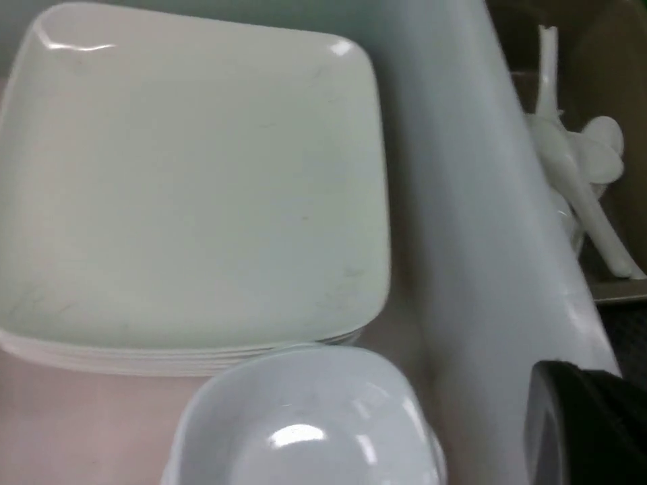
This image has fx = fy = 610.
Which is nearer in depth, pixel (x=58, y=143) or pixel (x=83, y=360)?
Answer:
pixel (x=83, y=360)
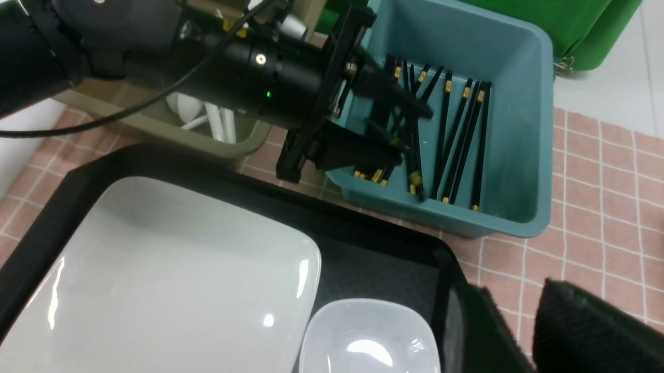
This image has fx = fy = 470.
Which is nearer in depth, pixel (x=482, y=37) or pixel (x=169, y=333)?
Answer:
pixel (x=169, y=333)
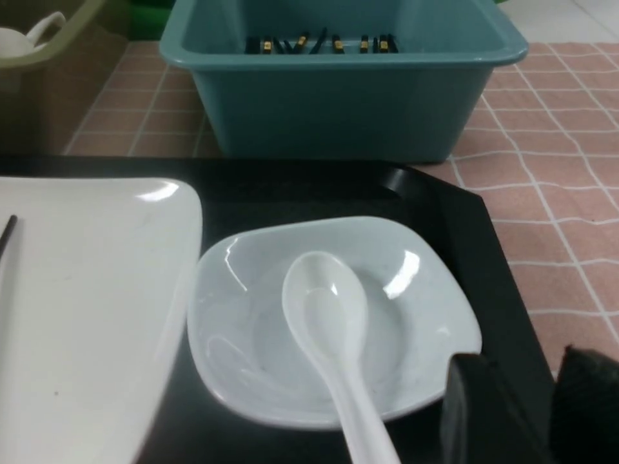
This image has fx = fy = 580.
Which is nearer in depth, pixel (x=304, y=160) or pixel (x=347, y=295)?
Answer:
pixel (x=347, y=295)
